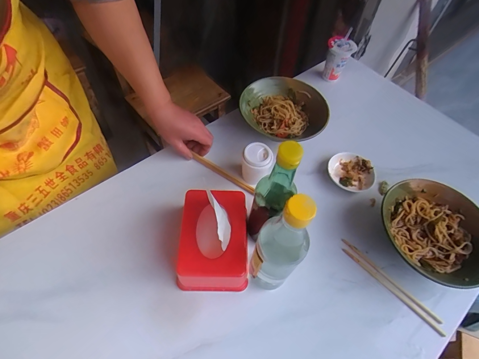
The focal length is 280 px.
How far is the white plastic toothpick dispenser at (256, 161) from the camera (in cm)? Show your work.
Opposite edges: (254, 142), (254, 185)
Physical size ≈ 8.5 cm
Apparent size = 185 − 142 = 43 px
Distance from the camera = focal length × physical size ÷ apparent size = 280 × 8.5 ÷ 43 = 55.3 cm
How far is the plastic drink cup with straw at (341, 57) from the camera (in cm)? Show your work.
Opposite edges: (352, 29), (322, 74)
Physical size ≈ 14.5 cm
Apparent size = √((352 − 322)² + (74 − 29)²) = 54 px
Distance from the camera = focal length × physical size ÷ apparent size = 280 × 14.5 ÷ 54 = 75.2 cm
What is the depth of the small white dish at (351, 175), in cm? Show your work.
Opposite edges: (327, 172), (375, 172)
Physical size ≈ 10.0 cm
Apparent size = 375 − 327 = 48 px
Distance from the camera = focal length × physical size ÷ apparent size = 280 × 10.0 ÷ 48 = 58.3 cm
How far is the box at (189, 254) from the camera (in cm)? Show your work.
Opposite edges: (211, 190), (211, 290)
Physical size ≈ 16.7 cm
Apparent size = 290 − 190 = 100 px
Distance from the camera = focal length × physical size ÷ apparent size = 280 × 16.7 ÷ 100 = 46.8 cm
